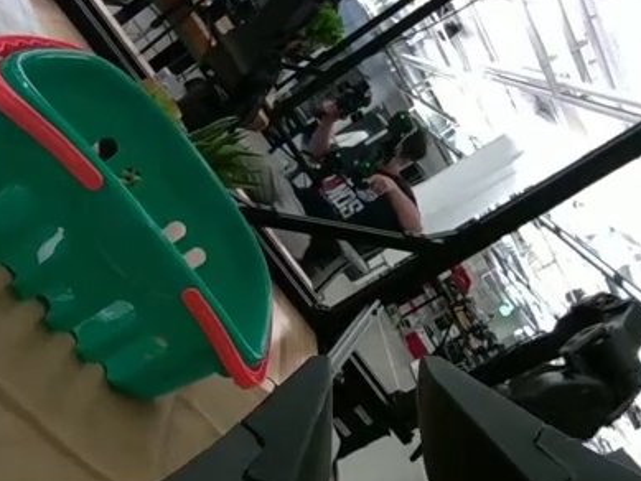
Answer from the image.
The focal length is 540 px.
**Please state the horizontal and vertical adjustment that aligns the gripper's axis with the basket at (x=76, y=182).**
Left by 136 mm; up by 17 mm

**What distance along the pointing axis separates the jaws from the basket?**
165 mm

